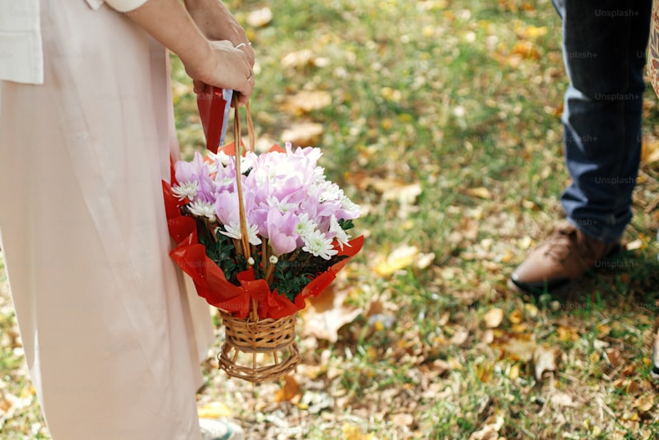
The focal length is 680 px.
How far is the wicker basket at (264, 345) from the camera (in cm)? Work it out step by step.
Edge pixels: (217, 356), (299, 357)
Physical span ≈ 19.7 cm
Apparent span = √((299 − 217)² + (357 − 356)²) = 82 px
Depth = focal length × physical span / apparent span = 680 × 19.7 / 82 = 163.4 cm
